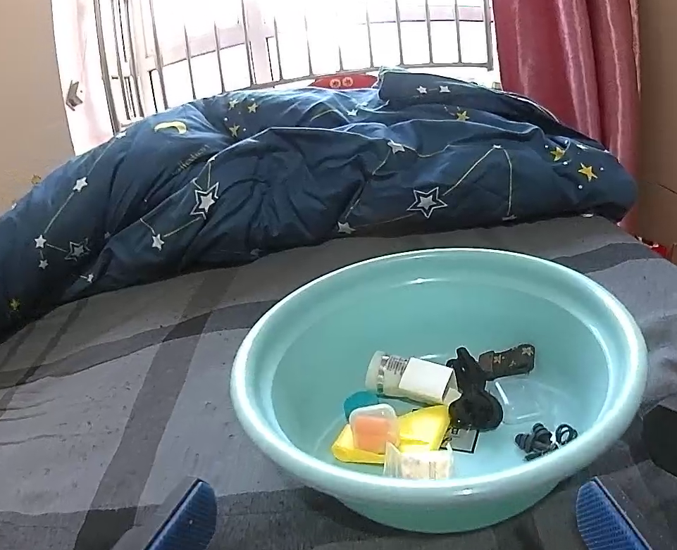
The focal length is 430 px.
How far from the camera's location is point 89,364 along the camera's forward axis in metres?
0.512

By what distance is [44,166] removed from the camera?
127.6 centimetres

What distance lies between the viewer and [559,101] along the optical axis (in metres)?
1.063

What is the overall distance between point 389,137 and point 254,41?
1433 millimetres

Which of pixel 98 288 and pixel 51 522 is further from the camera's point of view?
pixel 98 288

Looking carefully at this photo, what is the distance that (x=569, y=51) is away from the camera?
960 millimetres

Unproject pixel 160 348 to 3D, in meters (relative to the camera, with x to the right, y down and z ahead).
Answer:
(-0.220, 0.082, 0.495)

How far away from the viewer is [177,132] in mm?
738

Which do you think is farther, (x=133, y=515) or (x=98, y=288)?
(x=98, y=288)

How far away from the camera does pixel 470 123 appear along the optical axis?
64.6 cm

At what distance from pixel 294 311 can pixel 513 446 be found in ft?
0.656

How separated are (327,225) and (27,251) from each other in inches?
20.76

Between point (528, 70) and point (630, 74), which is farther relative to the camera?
point (528, 70)

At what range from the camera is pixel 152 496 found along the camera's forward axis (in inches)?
11.42

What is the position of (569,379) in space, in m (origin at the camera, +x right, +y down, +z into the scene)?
(0.177, 0.076, 0.292)

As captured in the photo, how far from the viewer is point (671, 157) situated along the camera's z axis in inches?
39.38

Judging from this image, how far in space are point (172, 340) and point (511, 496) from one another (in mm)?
451
